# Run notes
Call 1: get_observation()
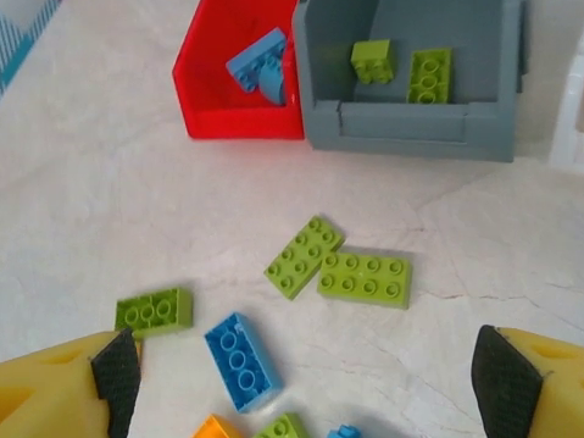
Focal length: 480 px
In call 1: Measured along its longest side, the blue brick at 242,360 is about three inches.
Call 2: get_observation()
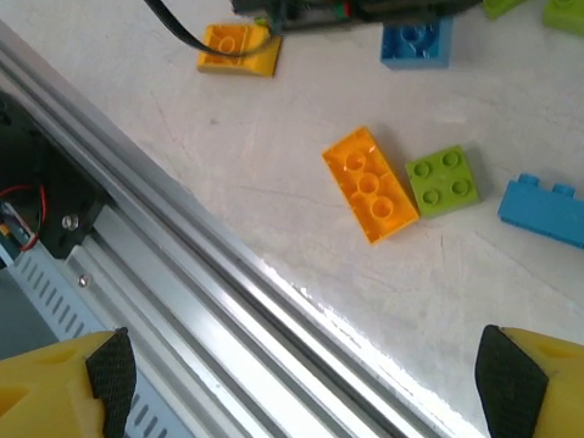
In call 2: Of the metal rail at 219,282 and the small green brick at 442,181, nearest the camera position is the small green brick.
